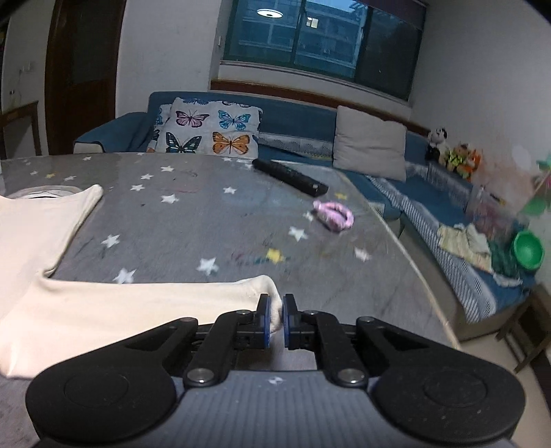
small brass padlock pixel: Small brass padlock not found.
depth order the surface at (225, 364) vs the blue sofa seen at (295, 119) - farther: The blue sofa seen at (295, 119).
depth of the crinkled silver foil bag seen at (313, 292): No crinkled silver foil bag in this image.
black remote position in the image: (291, 176)
